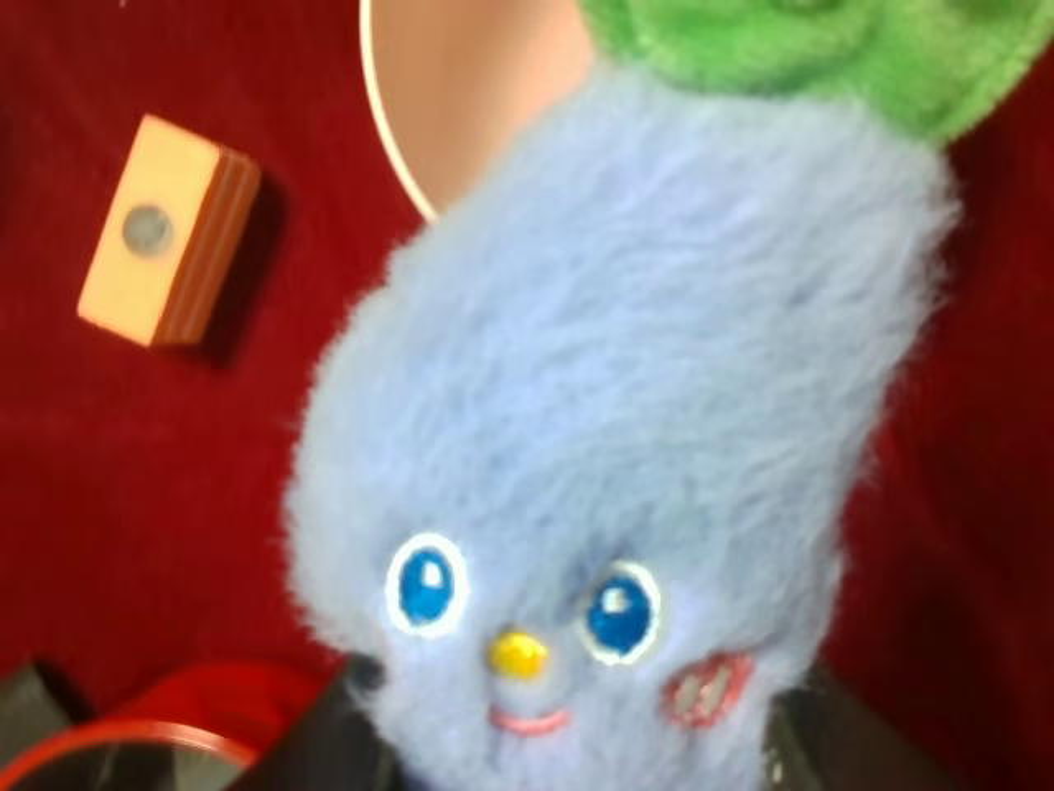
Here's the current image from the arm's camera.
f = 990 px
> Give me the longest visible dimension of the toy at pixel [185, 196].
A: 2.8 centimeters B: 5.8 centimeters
B
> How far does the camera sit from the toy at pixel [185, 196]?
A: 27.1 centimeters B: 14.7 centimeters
A
